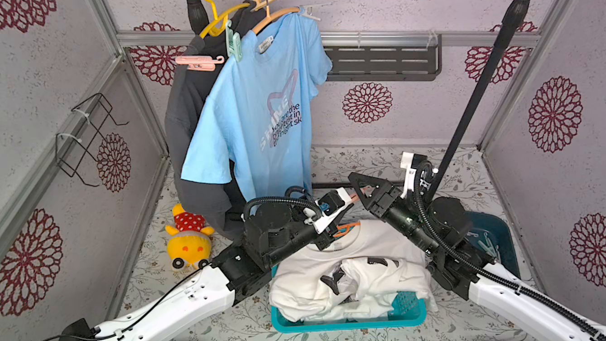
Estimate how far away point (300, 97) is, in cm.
82.6
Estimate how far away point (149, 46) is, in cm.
97.7
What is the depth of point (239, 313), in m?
0.860
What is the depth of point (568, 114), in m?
0.890
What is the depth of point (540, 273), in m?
0.984
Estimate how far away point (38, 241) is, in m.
0.699
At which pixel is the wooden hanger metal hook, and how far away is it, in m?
(270, 17), 0.587 m
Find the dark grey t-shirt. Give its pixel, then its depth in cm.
(187, 91), 56.9 cm
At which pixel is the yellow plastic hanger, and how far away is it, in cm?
(219, 24), 62.0 cm
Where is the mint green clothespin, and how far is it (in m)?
(233, 38), 0.498 m
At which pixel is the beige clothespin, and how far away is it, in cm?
(259, 1), 69.3 cm
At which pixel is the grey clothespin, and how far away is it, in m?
(309, 12), 0.688 m
